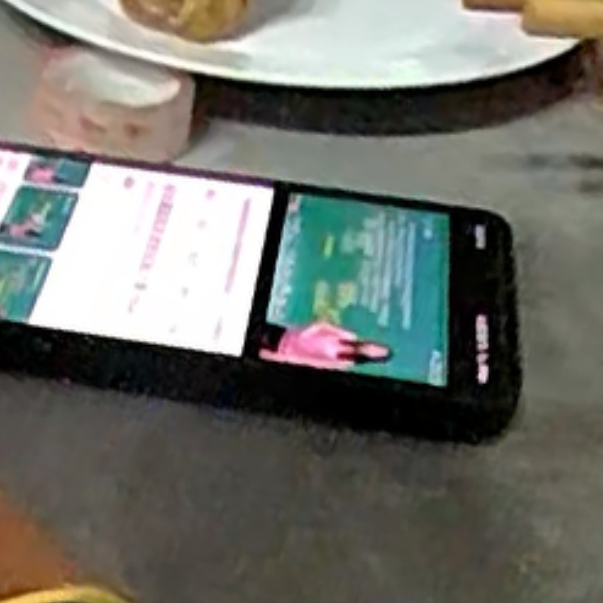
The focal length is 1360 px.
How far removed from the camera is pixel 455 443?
294mm

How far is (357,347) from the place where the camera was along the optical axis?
296 mm

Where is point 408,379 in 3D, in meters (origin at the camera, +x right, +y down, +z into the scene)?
(0.023, 0.017, 0.292)

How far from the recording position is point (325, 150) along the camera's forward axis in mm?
396

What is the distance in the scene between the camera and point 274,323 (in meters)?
0.302

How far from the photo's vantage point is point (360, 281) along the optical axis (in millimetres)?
314

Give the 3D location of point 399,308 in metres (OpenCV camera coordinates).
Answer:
(0.022, 0.002, 0.310)

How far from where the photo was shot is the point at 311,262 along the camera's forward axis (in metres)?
0.323

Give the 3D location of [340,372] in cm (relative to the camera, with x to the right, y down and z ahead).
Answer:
(0.8, 1.5, 29.0)

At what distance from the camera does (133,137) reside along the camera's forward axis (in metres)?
0.360

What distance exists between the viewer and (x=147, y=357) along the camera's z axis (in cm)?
28.8

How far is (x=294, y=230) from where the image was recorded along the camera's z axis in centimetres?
33.3
